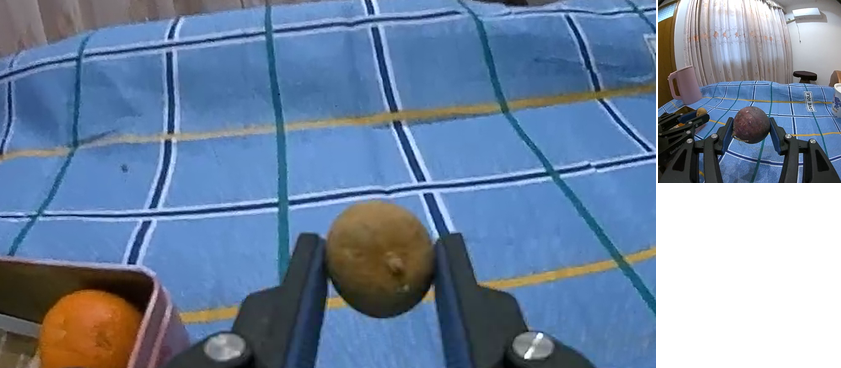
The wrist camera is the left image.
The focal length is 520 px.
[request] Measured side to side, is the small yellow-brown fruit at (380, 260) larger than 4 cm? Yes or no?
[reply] no
